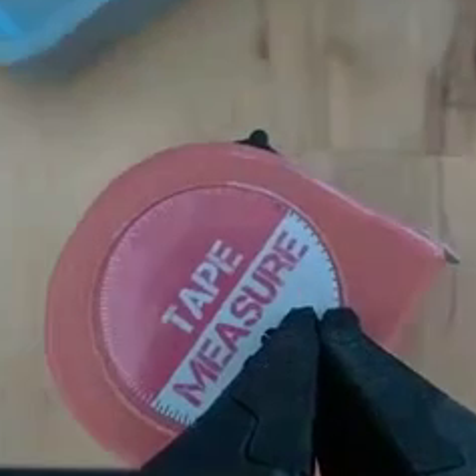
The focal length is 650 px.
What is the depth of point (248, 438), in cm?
6.5
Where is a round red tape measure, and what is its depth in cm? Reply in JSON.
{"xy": [217, 242], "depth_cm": 10.7}
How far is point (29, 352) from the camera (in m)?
0.121
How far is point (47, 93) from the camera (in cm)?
12.6
